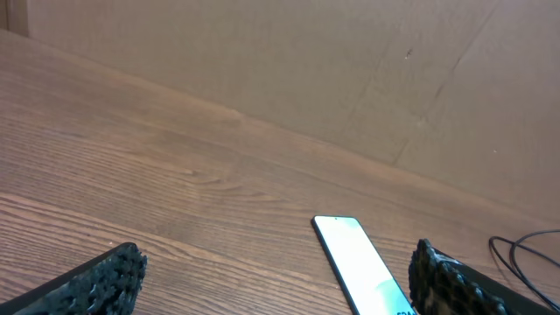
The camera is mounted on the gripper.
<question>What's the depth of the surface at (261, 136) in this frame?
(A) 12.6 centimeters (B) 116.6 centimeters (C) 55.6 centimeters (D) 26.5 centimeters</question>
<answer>(C)</answer>
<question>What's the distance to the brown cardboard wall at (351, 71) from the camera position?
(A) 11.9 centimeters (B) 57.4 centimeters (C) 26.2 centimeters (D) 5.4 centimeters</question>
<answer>(B)</answer>
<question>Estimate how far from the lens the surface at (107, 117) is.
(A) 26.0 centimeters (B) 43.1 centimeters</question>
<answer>(B)</answer>
